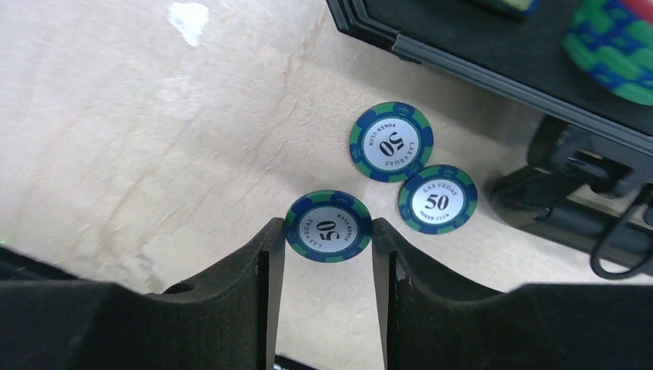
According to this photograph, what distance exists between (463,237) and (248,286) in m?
0.14

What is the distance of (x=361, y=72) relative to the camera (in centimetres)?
14.8

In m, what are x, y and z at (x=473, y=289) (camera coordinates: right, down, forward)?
(0.030, 0.021, 0.072)

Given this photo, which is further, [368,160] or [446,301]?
[368,160]

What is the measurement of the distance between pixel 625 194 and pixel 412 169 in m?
0.08

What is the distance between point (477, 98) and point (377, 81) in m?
0.04

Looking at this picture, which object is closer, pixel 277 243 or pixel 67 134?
pixel 277 243

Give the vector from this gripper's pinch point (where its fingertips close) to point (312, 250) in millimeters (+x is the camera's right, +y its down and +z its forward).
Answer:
(-8, 12, 3)

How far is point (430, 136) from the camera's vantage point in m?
0.16

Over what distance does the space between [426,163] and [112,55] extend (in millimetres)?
155

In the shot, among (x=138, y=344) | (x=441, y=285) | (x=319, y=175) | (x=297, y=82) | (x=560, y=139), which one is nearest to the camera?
(x=138, y=344)

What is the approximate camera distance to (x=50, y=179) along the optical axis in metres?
0.18

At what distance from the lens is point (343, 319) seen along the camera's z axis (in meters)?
0.22

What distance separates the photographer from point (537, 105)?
100 millimetres

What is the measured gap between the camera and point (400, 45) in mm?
94

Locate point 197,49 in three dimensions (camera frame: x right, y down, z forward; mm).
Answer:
(-60, -63, 148)

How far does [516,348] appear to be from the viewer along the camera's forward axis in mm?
38

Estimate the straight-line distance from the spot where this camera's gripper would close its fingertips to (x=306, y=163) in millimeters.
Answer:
37

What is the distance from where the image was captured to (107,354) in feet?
0.11

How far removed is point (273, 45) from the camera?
145mm

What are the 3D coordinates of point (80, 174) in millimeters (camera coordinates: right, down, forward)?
(-139, -9, 182)

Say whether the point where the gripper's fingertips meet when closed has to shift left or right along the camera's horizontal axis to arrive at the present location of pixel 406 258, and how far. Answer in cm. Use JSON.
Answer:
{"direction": "right", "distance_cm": 2.3}

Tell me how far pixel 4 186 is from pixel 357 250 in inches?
8.04

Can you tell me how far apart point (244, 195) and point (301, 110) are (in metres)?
0.06

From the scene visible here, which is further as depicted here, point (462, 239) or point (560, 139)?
point (462, 239)

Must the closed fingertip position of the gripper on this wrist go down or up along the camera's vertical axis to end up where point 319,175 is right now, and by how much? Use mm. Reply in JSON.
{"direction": "up", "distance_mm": 23}

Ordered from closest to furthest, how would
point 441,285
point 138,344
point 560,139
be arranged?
point 138,344, point 441,285, point 560,139
